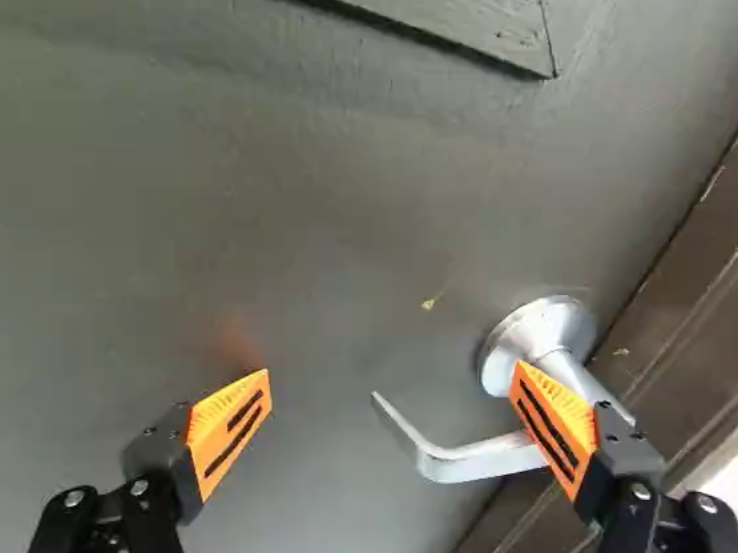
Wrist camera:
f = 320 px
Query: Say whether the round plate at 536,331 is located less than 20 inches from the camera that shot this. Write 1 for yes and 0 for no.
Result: 1
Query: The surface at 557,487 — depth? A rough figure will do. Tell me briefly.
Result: Roughly 10 inches from the viewpoint.
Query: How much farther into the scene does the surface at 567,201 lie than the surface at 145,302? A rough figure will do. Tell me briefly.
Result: Looks like 1 inch.
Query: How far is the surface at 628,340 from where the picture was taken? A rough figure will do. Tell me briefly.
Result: Its depth is about 8 inches.
